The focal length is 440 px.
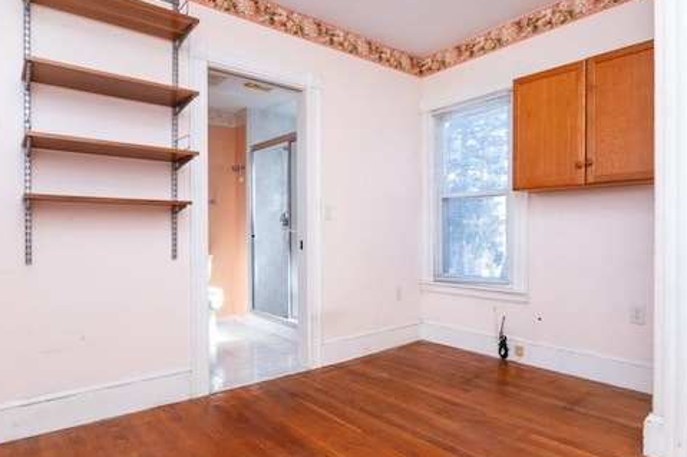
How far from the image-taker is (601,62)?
2.74 meters

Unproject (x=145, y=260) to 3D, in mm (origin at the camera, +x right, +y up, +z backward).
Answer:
(-1151, -183, -2476)

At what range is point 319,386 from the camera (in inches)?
113

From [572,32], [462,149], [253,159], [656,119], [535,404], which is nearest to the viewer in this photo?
[656,119]

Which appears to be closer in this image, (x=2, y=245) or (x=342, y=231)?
(x=2, y=245)

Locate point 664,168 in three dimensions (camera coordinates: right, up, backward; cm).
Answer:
(141, 26, -197)

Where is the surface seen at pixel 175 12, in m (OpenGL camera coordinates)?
(-0.91, 1.17, -2.31)

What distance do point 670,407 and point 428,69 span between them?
10.2ft

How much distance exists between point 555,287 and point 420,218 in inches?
50.4

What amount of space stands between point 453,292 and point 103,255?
273 cm

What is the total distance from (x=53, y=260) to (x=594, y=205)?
330 cm

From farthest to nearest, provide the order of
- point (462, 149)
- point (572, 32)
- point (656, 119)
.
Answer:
point (462, 149)
point (572, 32)
point (656, 119)

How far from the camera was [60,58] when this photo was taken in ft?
7.20

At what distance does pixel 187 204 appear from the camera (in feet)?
8.03

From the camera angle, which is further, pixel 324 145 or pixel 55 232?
pixel 324 145

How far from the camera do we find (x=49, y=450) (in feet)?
6.43

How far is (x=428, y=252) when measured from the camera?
13.1 feet

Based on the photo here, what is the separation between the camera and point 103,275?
7.66 ft

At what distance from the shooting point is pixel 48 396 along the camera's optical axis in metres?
2.14

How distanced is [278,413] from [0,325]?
1.47 metres

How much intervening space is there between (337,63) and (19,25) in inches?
81.8

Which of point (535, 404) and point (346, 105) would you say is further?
point (346, 105)

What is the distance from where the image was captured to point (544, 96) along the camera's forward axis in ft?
9.89
